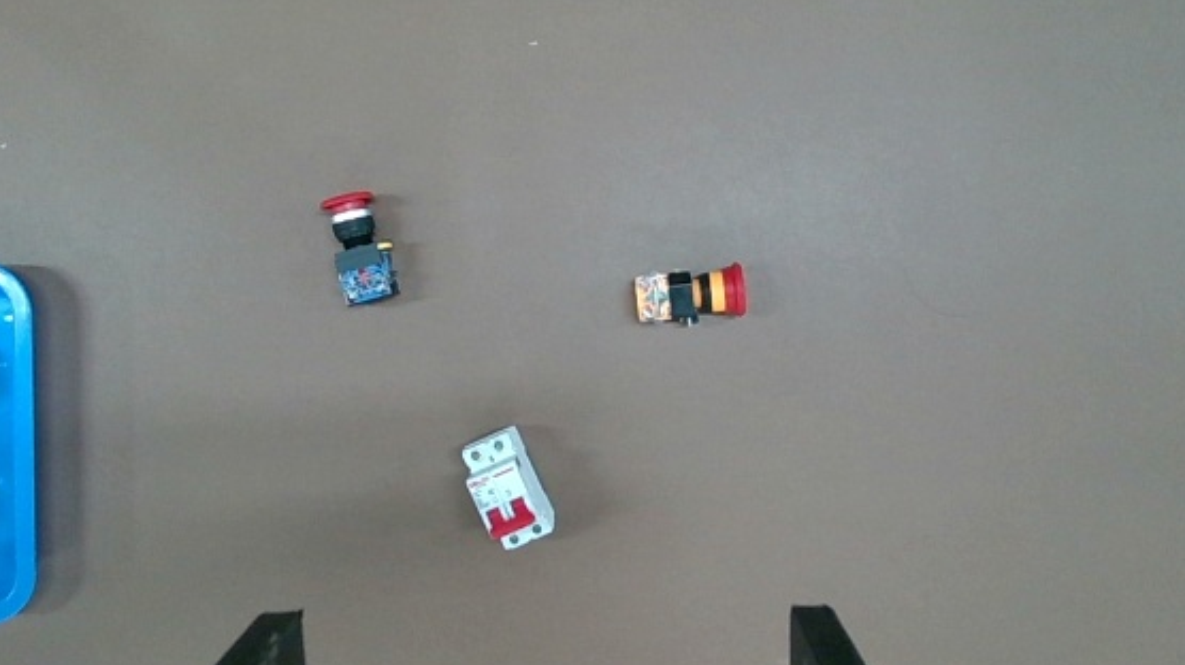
Measured across, the white circuit breaker comes to 46 millimetres.
Based on the photo, the length of the white circuit breaker is estimated at 77 millimetres.
